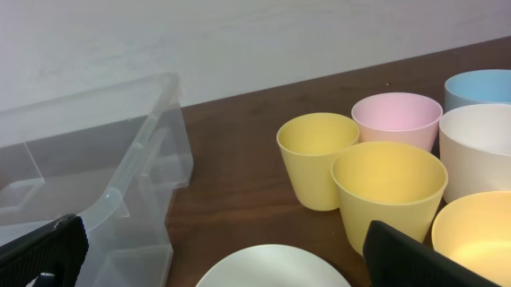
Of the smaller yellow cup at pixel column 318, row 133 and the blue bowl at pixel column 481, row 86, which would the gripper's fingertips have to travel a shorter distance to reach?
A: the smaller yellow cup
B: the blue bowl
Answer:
A
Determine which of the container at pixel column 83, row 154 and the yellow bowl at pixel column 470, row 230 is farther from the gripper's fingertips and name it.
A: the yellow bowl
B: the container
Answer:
B
